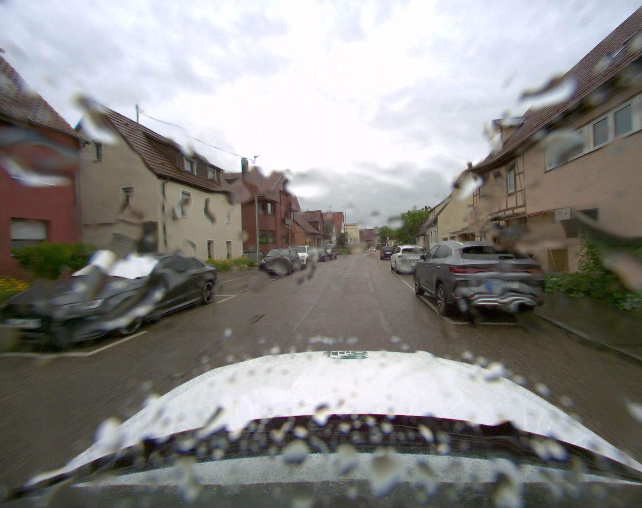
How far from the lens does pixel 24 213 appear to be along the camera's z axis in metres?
9.59

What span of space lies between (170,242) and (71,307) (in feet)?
39.7

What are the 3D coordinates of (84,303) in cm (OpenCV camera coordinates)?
(-373, 76, 469)

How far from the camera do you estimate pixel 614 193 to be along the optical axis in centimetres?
710

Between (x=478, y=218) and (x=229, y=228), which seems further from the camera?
(x=229, y=228)

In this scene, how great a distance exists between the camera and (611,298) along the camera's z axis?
599 cm

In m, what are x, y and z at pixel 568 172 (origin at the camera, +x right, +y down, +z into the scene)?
(8.61, -2.81, 8.88)

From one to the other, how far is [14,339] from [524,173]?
1613 cm

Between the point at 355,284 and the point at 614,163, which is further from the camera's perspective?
the point at 355,284

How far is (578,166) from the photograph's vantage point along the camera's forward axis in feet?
27.5

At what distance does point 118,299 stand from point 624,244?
11899 millimetres

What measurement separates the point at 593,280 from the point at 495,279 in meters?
3.58

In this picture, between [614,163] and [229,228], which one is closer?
[614,163]

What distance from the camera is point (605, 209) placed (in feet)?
24.7

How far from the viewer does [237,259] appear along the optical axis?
20581 mm

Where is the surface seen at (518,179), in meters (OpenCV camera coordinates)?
(9.36, -3.43, 12.21)

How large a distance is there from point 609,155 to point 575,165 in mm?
1360

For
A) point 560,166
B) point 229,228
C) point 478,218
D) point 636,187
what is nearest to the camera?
point 636,187

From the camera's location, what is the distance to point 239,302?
7.97 m

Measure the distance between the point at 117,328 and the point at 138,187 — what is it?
41.5ft

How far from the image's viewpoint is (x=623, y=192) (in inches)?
269

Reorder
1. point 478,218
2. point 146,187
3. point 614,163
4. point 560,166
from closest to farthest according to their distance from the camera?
point 614,163
point 560,166
point 146,187
point 478,218

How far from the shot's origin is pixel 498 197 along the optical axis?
14.4m
